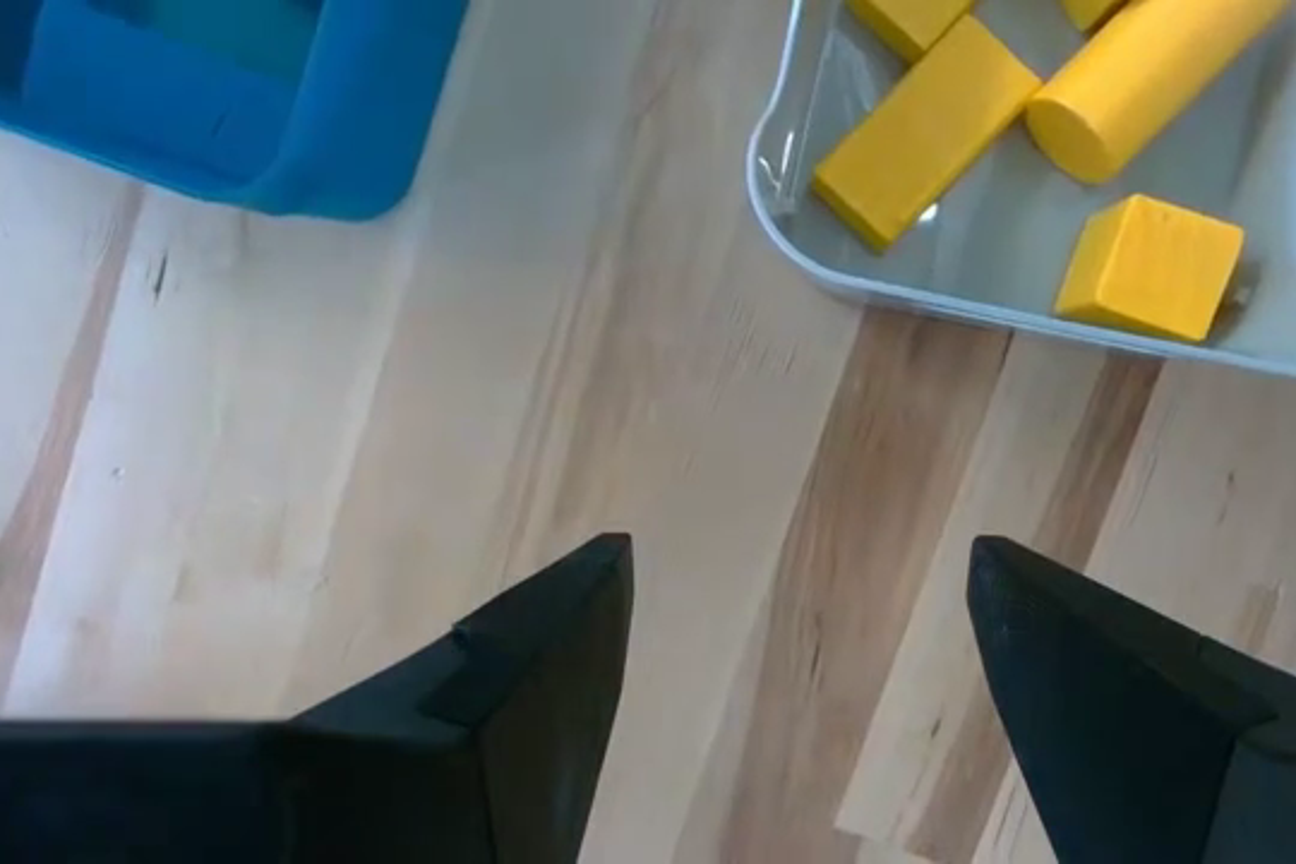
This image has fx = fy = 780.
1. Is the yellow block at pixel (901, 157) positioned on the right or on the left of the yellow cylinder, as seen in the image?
Left.
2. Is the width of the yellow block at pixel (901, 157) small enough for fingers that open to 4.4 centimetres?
Yes.
